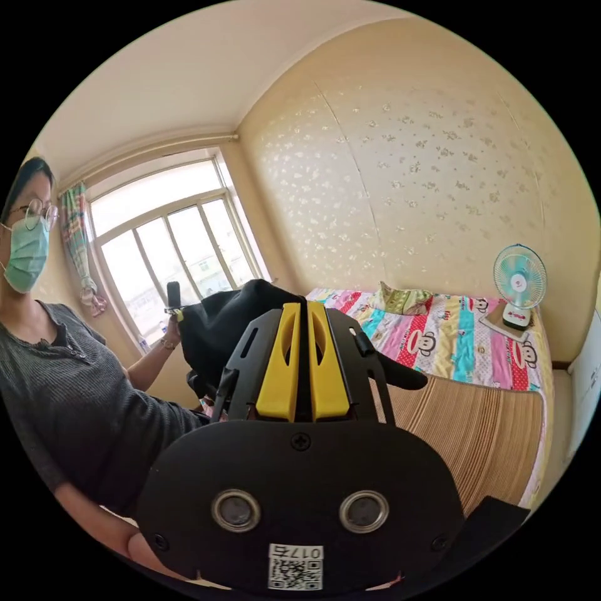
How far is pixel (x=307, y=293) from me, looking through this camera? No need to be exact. 233cm
